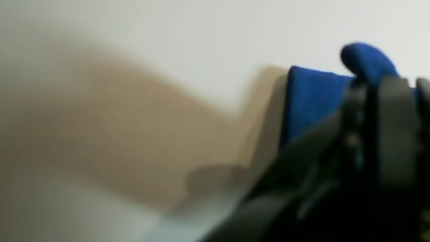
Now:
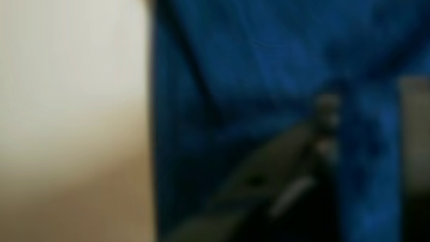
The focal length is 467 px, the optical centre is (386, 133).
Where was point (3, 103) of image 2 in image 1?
[141, 240]
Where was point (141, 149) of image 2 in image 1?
out of view
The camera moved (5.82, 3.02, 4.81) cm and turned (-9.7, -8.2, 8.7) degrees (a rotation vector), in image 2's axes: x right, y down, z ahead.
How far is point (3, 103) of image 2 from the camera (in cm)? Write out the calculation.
Match in image 1: (141, 240)
Lens distortion: too large to triangulate
Depth ≈ 14.4 cm
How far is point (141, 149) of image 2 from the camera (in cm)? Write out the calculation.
Match in image 1: out of view, so can't triangulate
Depth ≈ 14.7 cm
